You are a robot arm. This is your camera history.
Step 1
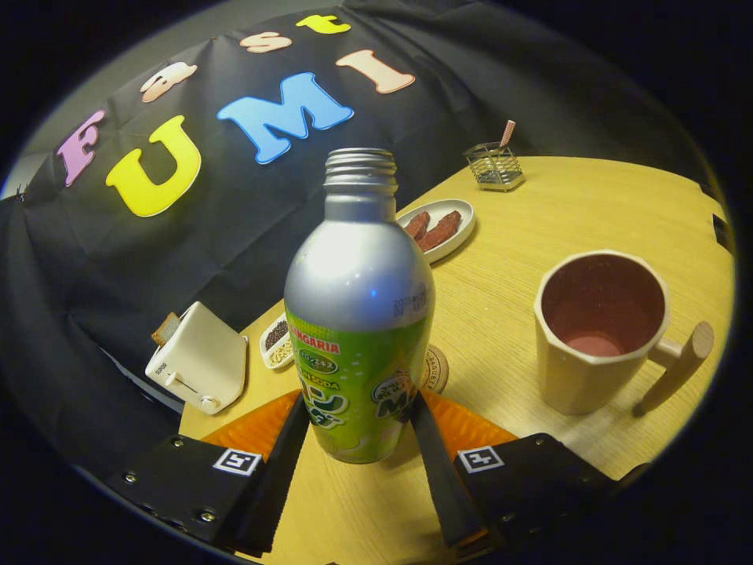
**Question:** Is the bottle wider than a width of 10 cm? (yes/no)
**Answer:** No

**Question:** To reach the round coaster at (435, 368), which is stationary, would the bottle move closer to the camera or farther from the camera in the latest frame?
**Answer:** Farther

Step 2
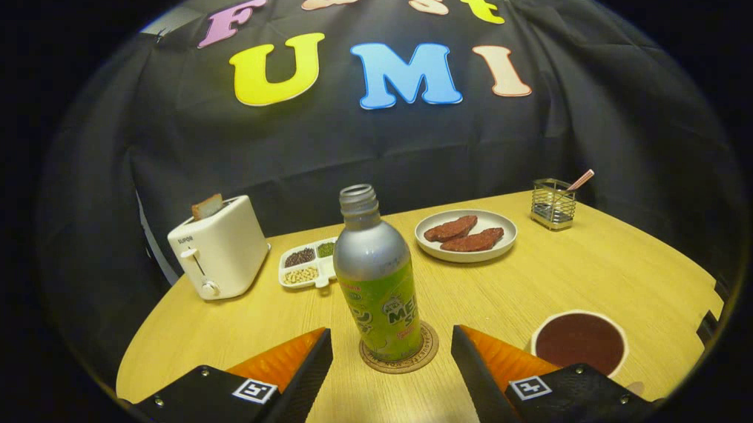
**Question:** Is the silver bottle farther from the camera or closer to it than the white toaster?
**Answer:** Closer

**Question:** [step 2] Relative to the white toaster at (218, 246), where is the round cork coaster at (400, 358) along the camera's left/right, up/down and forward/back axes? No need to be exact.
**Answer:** Right by 29 cm, down by 12 cm, back by 10 cm

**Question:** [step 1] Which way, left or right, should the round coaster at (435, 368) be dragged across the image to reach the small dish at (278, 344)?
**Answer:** Left

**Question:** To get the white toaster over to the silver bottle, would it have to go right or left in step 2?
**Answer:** Right

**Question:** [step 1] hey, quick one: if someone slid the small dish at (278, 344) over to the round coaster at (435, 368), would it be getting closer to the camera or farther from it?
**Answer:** Closer

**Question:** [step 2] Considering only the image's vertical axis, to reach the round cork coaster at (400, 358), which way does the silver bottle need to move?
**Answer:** Down

